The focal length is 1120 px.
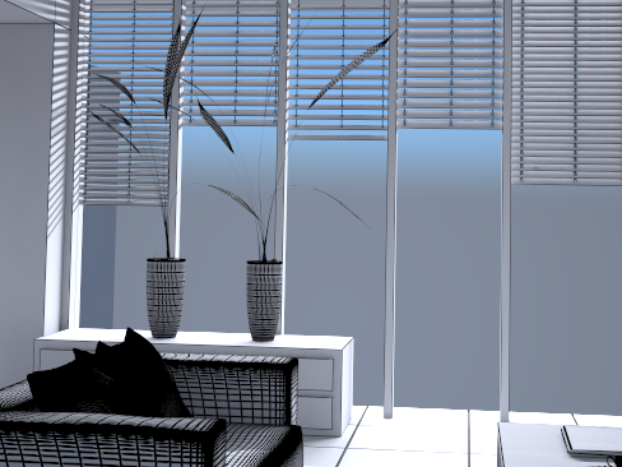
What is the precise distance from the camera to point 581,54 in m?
6.45

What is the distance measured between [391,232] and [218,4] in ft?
5.67

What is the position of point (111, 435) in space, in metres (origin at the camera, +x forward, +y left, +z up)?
(3.29, 0.57, -0.57)

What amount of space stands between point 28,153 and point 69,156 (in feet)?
0.99

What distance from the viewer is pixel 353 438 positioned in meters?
5.93

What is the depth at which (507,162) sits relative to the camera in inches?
251

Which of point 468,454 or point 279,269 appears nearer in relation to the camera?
point 468,454

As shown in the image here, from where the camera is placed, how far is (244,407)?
4.67 m

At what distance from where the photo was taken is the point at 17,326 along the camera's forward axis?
21.4ft

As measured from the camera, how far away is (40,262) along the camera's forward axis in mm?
6489

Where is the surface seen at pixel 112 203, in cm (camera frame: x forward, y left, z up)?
(682, 119, 19)

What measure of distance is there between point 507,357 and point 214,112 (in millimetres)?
2230

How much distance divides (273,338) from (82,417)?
2.92 m

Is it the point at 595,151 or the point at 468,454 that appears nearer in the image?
the point at 468,454

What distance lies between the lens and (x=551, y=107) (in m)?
6.44

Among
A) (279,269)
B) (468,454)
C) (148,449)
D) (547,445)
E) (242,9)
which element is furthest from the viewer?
(242,9)

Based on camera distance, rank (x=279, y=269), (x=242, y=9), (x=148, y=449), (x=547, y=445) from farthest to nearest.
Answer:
(x=242, y=9)
(x=279, y=269)
(x=547, y=445)
(x=148, y=449)

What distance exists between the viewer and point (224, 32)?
6.71m

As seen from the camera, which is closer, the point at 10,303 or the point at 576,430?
the point at 576,430

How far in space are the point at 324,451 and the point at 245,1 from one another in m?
2.73

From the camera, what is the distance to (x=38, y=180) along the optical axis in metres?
6.48

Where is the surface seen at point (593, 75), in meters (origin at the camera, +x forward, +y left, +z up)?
(6.43, -1.64, 0.91)

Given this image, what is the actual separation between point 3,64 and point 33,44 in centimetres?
22
